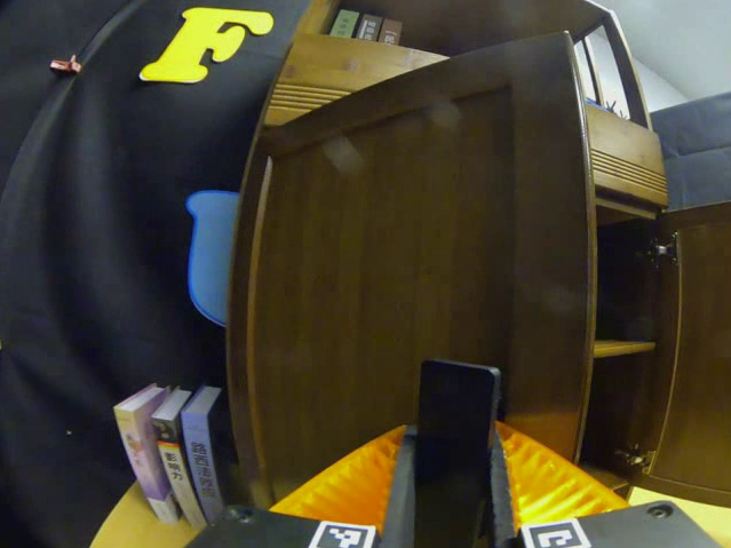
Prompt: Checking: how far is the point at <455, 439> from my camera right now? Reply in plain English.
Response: The depth is 10.3 cm.

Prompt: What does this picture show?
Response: A gripper with orange fingers is in front of a dark brown wooden cabinet door, with books and a black cloth backdrop to the left.

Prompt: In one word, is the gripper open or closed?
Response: Closed

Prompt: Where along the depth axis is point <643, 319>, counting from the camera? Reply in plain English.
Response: Maybe 44.2 cm.

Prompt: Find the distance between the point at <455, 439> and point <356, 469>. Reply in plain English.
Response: Somewhere around 3.4 cm.

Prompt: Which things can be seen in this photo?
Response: Wooden cabinet, books, yellow letter F, blue cutout, black cloth, gripper

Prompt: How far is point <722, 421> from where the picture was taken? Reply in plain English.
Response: Close to 28.3 cm.

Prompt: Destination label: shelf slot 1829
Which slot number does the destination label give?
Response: 1829

